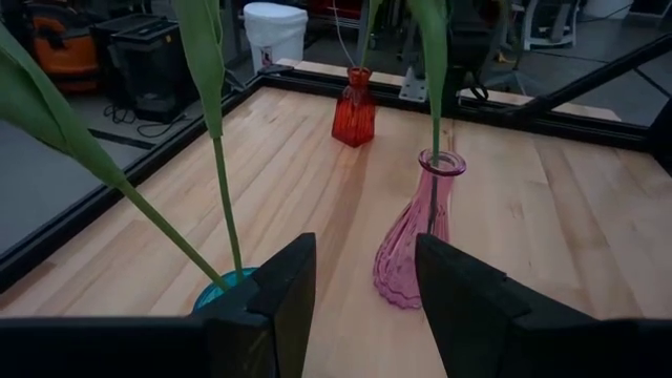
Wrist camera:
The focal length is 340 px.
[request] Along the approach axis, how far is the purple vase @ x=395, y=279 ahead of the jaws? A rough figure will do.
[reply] 17 centimetres.
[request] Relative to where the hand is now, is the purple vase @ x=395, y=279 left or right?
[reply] Right.
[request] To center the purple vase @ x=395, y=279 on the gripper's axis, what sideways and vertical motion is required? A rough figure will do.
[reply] Right: 4 centimetres, down: 13 centimetres.
